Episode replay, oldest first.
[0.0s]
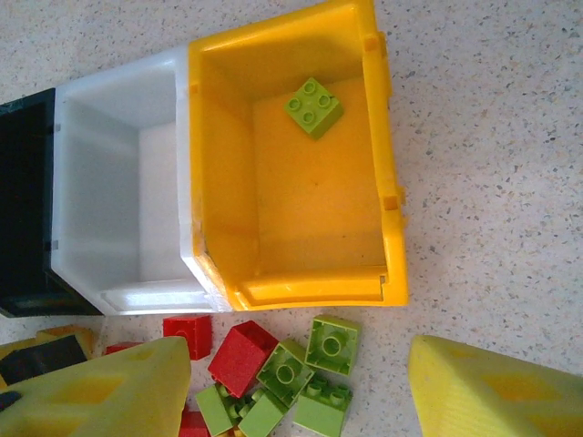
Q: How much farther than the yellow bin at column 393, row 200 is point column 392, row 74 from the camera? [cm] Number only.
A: 8.6
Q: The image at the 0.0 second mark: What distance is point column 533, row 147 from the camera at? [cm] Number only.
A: 22.9
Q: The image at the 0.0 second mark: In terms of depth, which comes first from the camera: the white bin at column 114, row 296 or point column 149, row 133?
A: white bin at column 114, row 296
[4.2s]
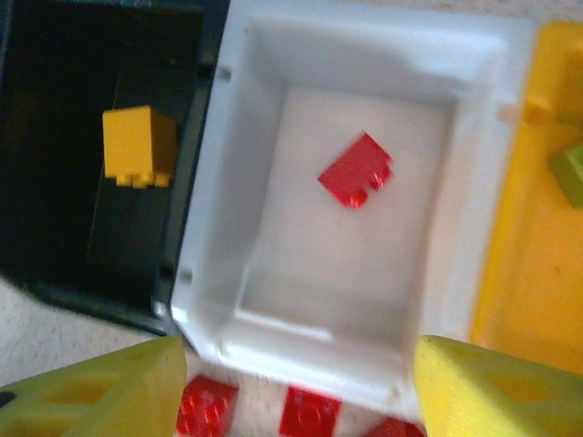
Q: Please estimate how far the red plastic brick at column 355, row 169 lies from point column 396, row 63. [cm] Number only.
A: 5.2
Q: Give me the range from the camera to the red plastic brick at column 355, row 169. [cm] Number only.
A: 16.9
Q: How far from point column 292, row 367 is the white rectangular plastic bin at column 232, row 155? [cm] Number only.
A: 11.1
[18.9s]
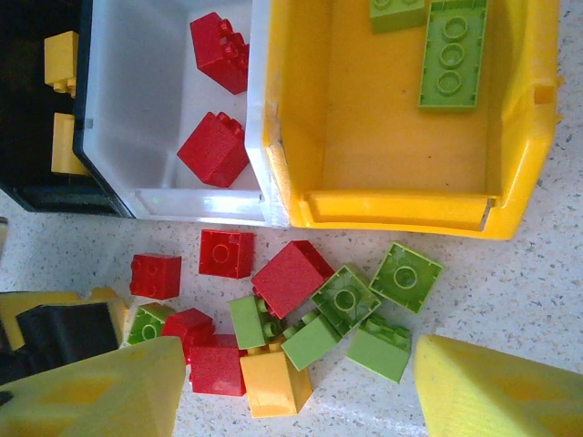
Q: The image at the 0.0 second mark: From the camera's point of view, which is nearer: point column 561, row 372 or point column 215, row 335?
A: point column 561, row 372
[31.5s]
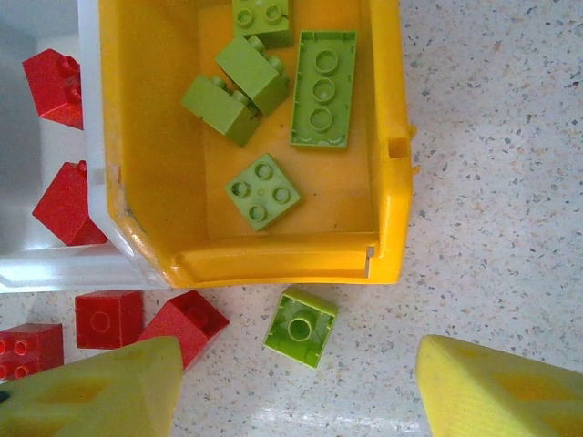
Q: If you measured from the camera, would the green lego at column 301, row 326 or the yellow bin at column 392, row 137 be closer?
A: yellow bin
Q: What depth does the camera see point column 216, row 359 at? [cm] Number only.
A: 22.2
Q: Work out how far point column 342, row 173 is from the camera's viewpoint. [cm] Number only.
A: 20.4
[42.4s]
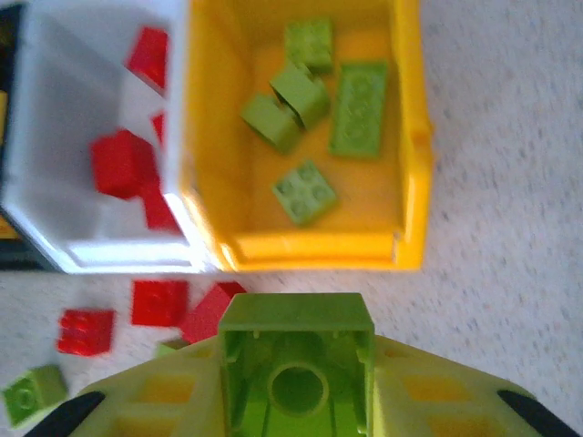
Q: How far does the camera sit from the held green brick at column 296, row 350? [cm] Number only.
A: 8.0
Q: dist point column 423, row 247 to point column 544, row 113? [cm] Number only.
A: 12.3
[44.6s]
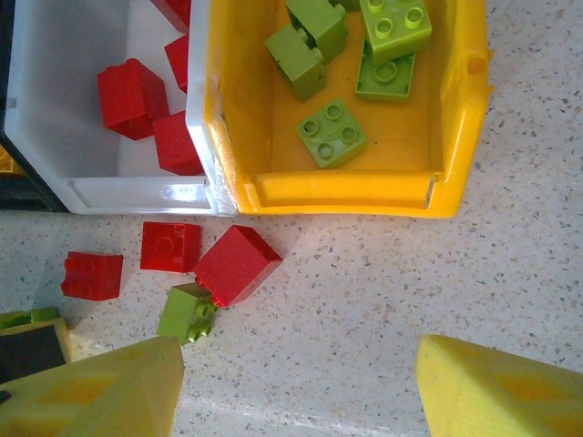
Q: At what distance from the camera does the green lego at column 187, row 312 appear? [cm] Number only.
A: 21.3
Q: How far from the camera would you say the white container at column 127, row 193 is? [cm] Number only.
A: 21.7
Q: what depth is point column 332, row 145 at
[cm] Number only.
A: 20.8
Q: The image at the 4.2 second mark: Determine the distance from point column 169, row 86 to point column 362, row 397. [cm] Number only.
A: 22.3
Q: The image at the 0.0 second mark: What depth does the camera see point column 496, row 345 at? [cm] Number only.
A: 22.5
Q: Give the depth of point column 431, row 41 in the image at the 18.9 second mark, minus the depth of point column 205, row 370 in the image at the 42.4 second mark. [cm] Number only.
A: 14.0
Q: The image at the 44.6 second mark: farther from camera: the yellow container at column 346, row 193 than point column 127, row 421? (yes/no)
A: yes
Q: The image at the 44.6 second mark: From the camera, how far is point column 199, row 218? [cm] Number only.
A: 24.9
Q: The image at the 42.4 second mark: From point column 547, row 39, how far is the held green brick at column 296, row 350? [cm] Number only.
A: 25.5
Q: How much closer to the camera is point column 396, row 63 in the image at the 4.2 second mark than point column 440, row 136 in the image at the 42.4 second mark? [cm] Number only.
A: 6.7
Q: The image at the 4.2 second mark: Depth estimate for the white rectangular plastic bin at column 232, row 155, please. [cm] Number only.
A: 16.2
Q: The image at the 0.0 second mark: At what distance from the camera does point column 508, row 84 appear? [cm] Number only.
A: 23.8
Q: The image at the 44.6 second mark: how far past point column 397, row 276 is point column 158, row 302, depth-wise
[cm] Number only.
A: 3.7
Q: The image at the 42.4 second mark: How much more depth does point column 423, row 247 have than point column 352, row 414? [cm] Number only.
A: 10.1
